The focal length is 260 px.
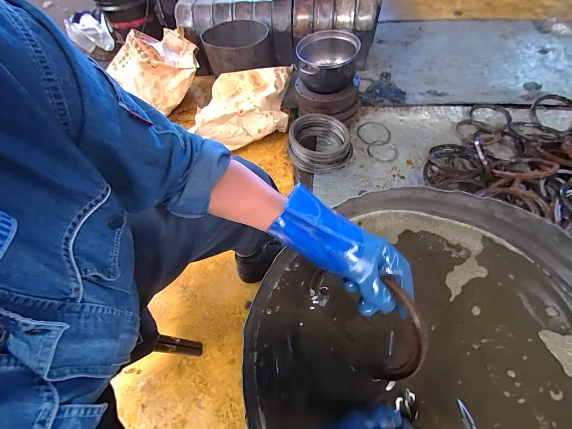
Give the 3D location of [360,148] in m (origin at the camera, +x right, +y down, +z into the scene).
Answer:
(0.284, -0.250, 1.000)

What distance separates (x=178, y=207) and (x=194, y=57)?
101.3cm

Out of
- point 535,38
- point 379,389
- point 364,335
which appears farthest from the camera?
point 535,38

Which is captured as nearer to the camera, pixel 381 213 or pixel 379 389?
pixel 379 389

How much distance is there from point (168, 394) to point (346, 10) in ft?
5.059

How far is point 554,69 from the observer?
4.227ft

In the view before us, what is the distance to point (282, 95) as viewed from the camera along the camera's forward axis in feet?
3.796

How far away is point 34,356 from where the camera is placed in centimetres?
18.4

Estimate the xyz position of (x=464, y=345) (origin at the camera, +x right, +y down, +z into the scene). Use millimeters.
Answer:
(287, 211, 423)

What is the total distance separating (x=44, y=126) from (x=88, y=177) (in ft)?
0.173

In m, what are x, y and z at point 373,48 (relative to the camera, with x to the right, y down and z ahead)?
(0.471, -0.897, 1.416)

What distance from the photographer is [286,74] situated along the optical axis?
106.9 cm

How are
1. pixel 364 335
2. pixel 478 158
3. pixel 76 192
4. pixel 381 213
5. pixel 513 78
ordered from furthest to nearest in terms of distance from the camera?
pixel 513 78 → pixel 478 158 → pixel 381 213 → pixel 364 335 → pixel 76 192

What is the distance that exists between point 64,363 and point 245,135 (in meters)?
0.934

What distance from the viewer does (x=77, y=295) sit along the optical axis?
8.70 inches

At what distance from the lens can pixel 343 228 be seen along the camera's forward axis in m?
0.329

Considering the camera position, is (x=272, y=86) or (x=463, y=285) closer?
(x=463, y=285)

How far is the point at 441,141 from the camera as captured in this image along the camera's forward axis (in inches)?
40.63

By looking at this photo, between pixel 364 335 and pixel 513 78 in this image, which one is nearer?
pixel 364 335

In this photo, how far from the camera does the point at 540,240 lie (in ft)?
1.498

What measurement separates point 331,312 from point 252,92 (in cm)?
85.6

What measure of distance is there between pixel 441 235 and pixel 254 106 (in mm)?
743

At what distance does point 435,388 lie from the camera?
395 millimetres
